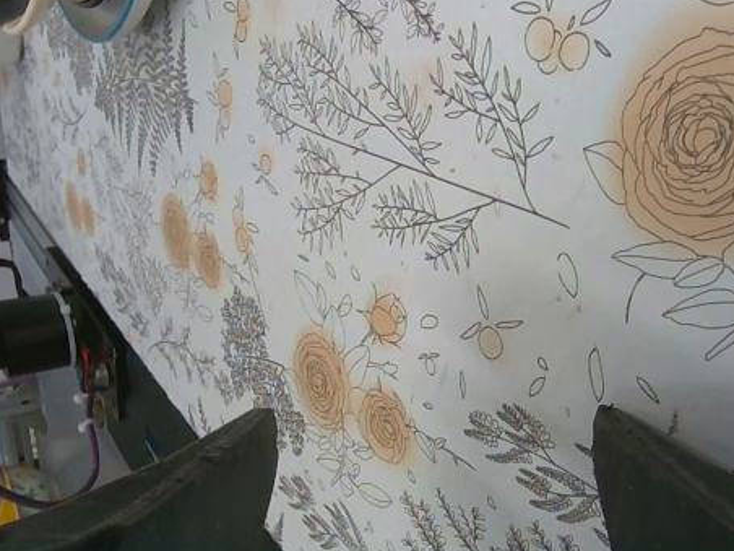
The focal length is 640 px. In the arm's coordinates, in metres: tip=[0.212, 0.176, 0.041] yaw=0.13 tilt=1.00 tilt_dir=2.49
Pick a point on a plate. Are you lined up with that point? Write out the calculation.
Plate: at (106, 20)
Spot straight below the gripper: (525, 392)
Offset right in the image ≈ -0.230 m
Offset up in the image ≈ 0.127 m
Image right, in the arm's axes = (cos(yaw), sin(yaw)) = (cos(0.13), sin(0.13)) = (0.992, 0.130)
Image up, in the arm's axes = (-sin(yaw), cos(yaw)) = (-0.130, 0.992)
Move = offset right × image right + offset up × image up = -0.230 × (0.992, 0.130) + 0.127 × (-0.130, 0.992) = (-0.245, 0.096) m
Goal = tip + move = (0.212, 0.176) + (-0.245, 0.096) = (-0.033, 0.272) m
Distance to move = √((-0.245)² + 0.096²) = 0.263 m
Lined up (within 0.02 m)? 0.263 ≥ 0.02, so no
